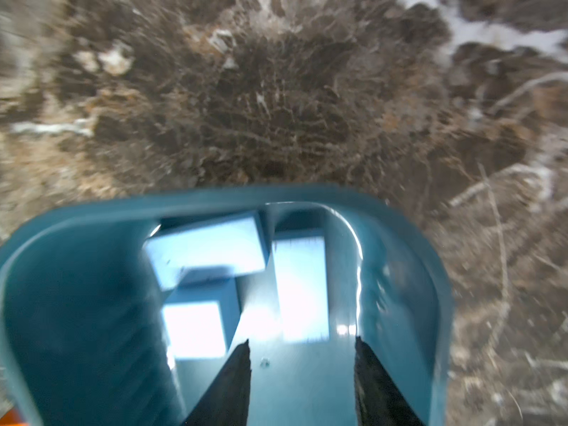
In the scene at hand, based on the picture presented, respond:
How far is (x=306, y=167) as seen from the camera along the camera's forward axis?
0.133 m

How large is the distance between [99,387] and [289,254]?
113 millimetres

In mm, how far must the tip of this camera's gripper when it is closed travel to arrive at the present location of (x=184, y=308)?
63

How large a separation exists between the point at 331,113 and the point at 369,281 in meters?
0.092

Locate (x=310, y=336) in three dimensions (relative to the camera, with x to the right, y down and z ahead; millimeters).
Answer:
(16, 69, 141)

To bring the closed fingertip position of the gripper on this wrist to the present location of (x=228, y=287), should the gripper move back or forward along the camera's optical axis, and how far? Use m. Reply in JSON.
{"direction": "forward", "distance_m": 0.042}

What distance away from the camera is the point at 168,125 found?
0.435 ft

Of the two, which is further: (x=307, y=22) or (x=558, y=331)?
(x=558, y=331)

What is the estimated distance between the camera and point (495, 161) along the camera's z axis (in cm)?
12.6

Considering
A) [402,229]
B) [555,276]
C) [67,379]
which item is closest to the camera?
[402,229]

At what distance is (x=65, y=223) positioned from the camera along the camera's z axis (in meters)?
0.076

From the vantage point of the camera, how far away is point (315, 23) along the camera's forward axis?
0.382 ft

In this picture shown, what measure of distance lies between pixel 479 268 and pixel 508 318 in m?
0.044

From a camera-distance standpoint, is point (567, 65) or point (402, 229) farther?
point (567, 65)

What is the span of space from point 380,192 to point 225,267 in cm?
9.5

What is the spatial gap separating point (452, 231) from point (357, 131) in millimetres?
80

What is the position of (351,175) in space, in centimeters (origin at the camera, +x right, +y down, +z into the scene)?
(3.8, -2.0, 13.3)

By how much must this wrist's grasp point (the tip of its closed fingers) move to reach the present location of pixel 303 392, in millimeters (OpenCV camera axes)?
(8, 68, 75)

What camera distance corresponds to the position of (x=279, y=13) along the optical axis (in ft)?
0.382

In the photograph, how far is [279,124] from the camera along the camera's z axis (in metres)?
0.129

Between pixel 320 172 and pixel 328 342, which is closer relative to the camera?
pixel 320 172

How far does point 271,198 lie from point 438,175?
0.109 meters

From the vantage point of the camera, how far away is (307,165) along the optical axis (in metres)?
0.133

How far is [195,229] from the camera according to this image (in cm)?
12.7

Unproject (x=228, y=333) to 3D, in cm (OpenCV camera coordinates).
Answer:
(-3.0, 6.2, 13.1)

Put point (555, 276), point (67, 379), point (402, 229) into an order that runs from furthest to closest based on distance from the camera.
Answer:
point (555, 276) > point (67, 379) > point (402, 229)

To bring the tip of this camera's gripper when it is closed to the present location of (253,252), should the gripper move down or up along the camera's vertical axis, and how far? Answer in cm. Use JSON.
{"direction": "up", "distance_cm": 3.3}
